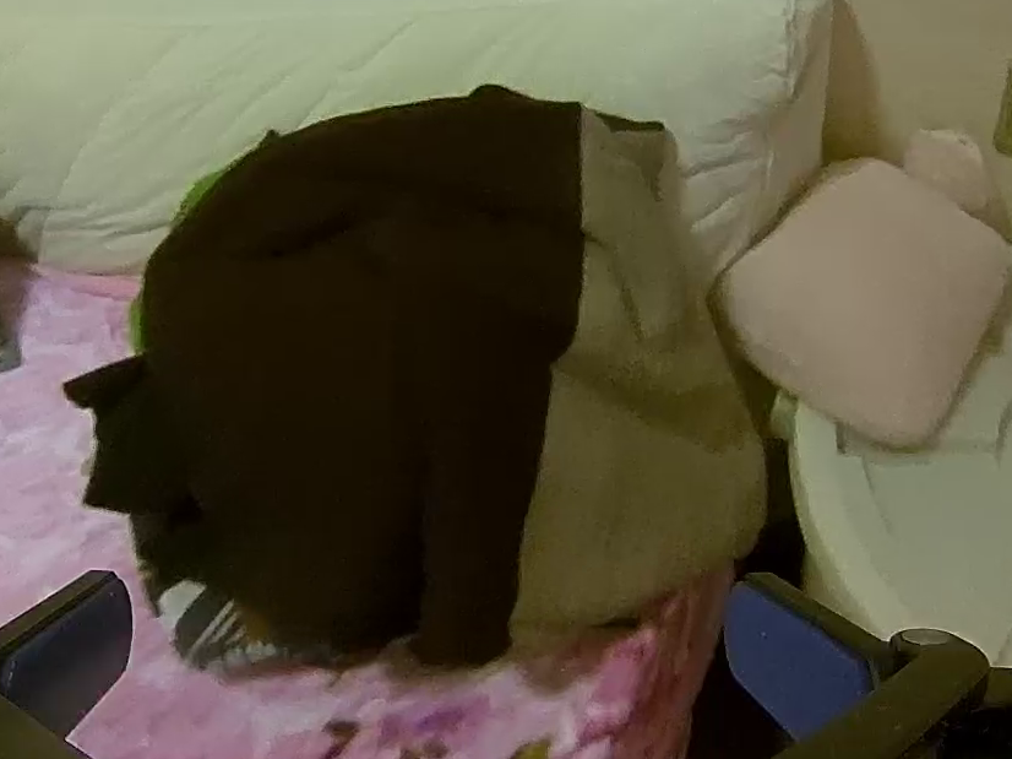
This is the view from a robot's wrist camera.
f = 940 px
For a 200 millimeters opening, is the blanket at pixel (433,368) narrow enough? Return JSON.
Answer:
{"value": false}
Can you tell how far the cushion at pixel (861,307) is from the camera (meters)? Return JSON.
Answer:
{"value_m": 0.590}
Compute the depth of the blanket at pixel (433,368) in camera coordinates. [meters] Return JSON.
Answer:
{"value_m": 0.504}
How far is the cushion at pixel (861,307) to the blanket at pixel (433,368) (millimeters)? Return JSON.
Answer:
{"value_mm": 314}
